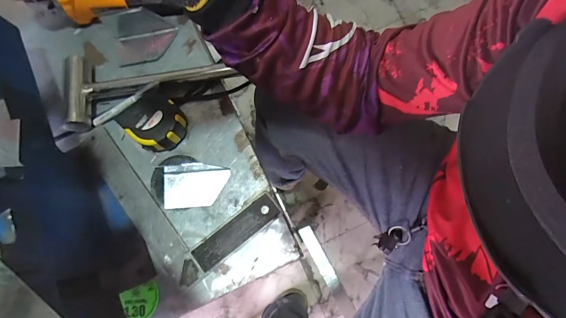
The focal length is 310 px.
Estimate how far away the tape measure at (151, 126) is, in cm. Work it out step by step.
Edge pixels: (136, 101), (176, 147)
Actual size ≈ 9.5 cm
Size in pixels = √((176 − 136)² + (147 − 101)²) = 61 px
Distance from the camera = focal length × actual size ÷ size in pixels = 310 × 9.5 ÷ 61 = 48.3 cm
